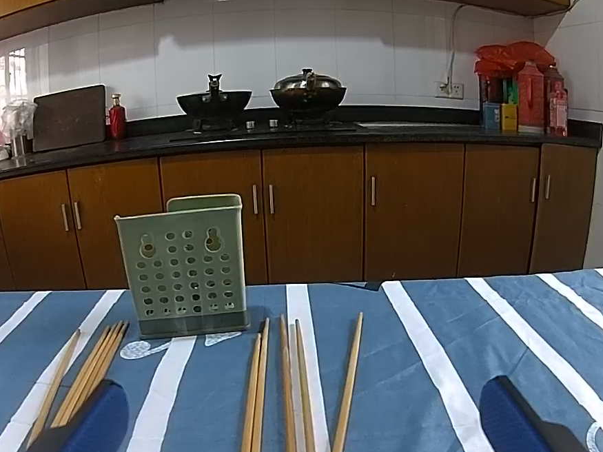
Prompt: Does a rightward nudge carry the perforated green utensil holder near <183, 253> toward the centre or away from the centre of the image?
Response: toward the centre

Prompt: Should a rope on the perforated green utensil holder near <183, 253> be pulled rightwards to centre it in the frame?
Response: yes

